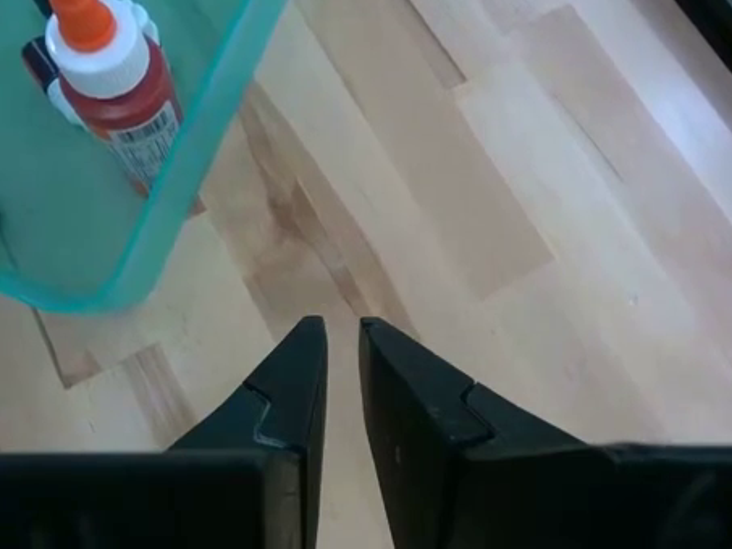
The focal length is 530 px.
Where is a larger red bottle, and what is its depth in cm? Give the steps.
Location: (115, 83)
Edge pixels: (65, 96), (154, 42)
Size in the image = √((154 - 65)² + (96 - 42)²) = 104 px
Real size ≈ 3.2 cm
Distance = focal length × real size / size in the image = 530 × 3.2 / 104 = 16.3 cm
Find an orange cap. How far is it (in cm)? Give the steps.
Location: (83, 13)
Edge pixels: (56, 14), (98, 0)
Size in the image = √((98 - 56)² + (14 - 0)²) = 44 px
Real size ≈ 1.2 cm
Distance = focal length × real size / size in the image = 530 × 1.2 / 44 = 14.5 cm
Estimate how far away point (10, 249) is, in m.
0.234
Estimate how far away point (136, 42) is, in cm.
15.4
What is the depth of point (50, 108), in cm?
25.1
